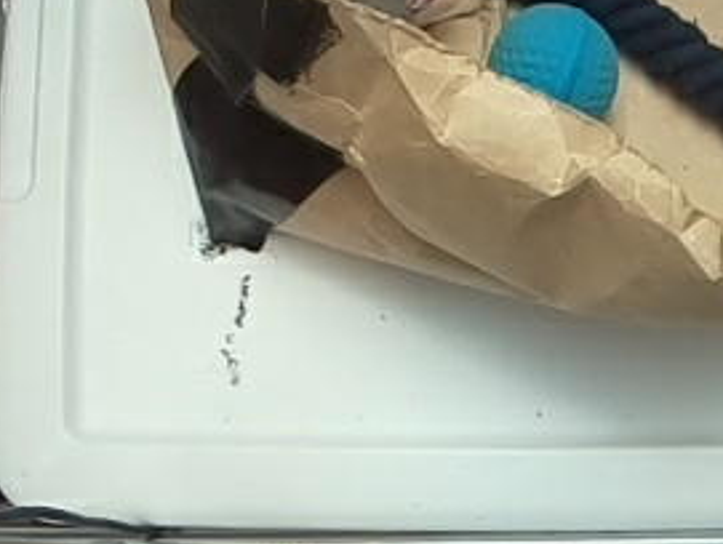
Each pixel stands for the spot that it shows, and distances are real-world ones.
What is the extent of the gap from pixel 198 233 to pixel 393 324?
2.82 inches

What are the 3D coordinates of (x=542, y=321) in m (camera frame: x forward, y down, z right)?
(0.280, 0.016, 0.057)

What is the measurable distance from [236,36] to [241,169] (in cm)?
4.8

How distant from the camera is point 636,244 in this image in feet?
0.560

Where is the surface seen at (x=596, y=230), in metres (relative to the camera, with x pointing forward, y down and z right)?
(0.175, -0.009, 0.047)

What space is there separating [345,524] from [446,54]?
0.165 m

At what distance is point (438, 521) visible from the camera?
0.279 metres

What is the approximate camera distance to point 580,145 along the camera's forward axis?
17.0 centimetres

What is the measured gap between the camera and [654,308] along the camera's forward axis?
0.596 ft

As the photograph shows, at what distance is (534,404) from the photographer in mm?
278

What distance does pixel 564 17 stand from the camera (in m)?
0.258

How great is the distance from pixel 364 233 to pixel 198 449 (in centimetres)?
10.4

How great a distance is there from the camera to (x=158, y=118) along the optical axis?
30.8cm

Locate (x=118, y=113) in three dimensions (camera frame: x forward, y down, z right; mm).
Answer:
(311, -54, -82)

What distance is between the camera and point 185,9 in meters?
0.205

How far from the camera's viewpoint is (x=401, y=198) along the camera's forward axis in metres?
0.196

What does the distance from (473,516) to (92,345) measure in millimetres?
137

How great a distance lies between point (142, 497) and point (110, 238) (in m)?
0.086
